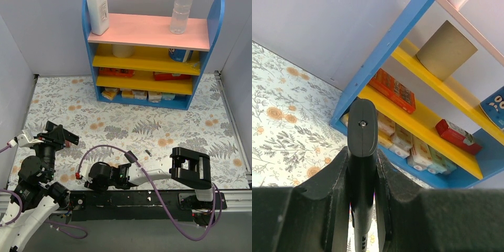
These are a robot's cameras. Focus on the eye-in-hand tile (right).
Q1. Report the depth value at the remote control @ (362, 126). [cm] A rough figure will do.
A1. 10

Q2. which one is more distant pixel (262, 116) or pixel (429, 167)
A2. pixel (429, 167)

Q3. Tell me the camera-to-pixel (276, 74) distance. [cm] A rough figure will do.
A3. 58

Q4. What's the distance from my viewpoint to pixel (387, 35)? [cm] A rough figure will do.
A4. 54

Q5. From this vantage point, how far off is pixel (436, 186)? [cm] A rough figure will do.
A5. 72

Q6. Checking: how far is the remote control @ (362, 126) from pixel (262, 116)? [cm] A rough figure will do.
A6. 45

